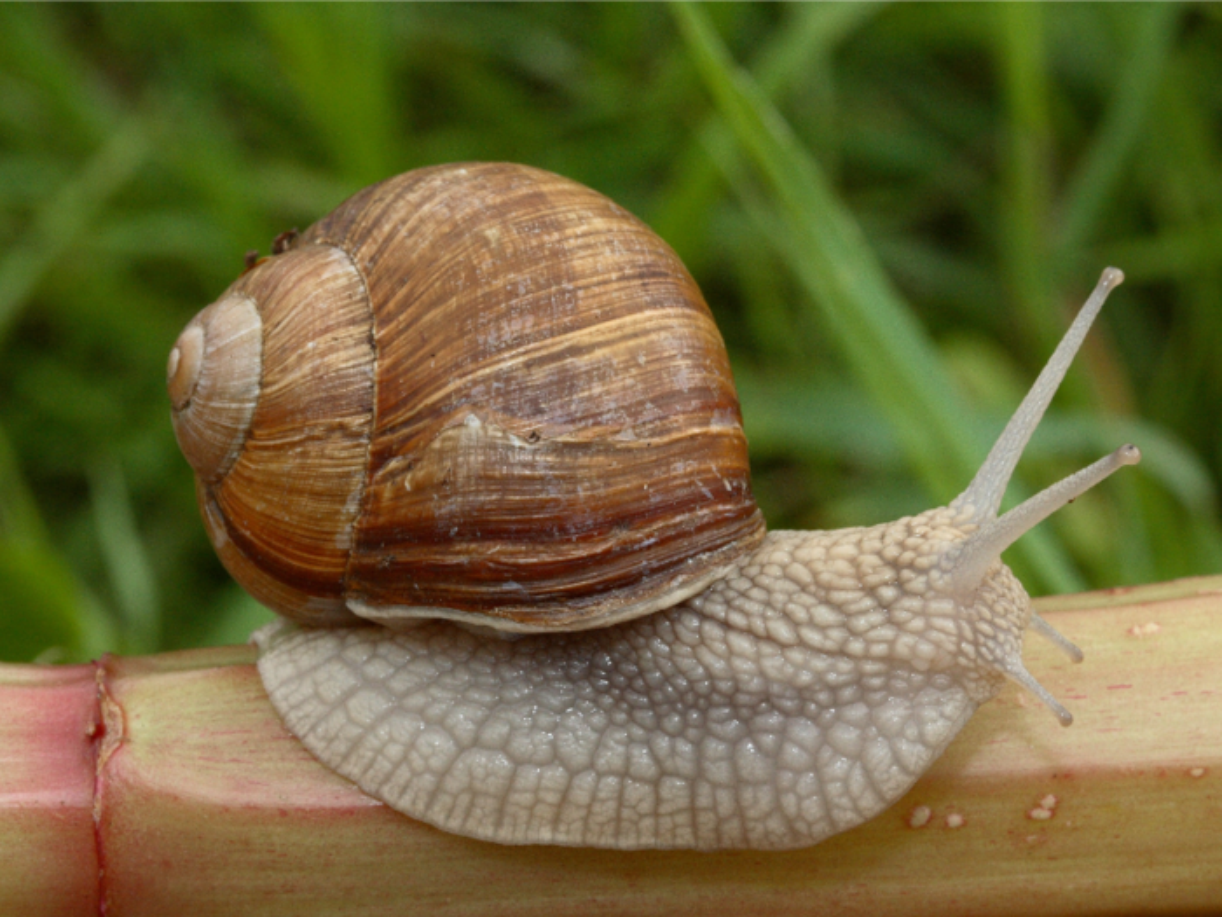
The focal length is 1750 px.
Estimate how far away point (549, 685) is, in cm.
12.2
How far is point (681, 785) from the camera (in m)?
0.116
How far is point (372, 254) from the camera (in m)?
0.123
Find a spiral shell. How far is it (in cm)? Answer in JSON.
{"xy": [466, 411], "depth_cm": 11.6}
